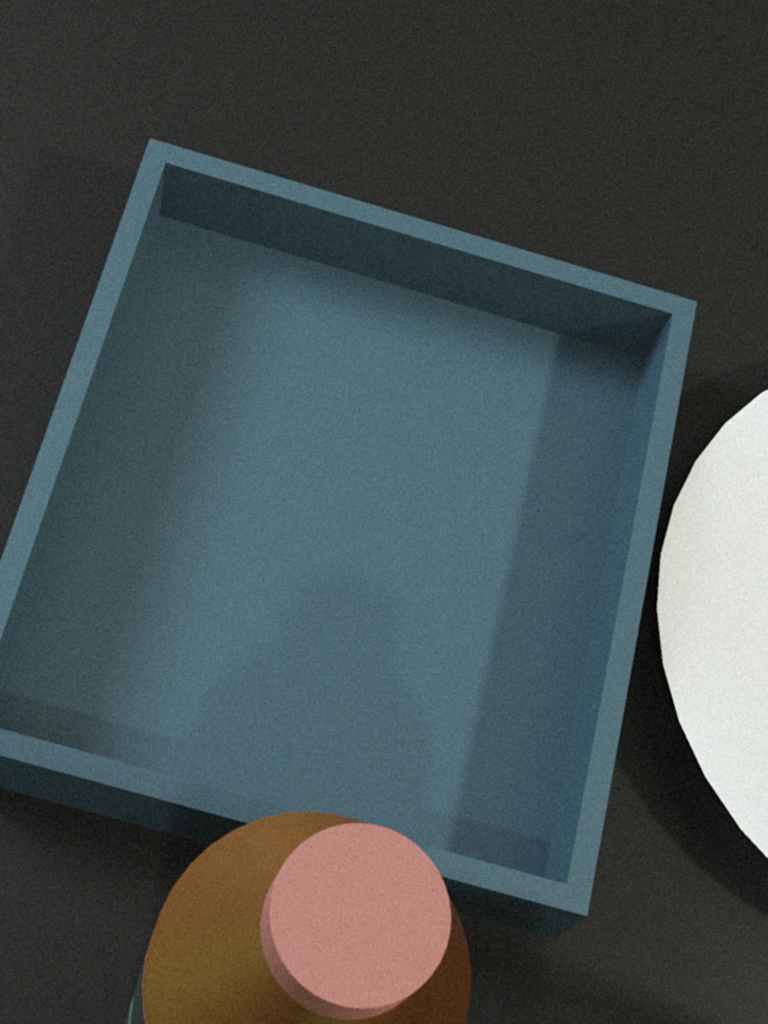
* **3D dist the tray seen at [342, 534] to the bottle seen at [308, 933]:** 240 millimetres
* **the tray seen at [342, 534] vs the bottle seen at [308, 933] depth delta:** 232 millimetres
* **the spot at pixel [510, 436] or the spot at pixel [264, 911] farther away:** the spot at pixel [510, 436]
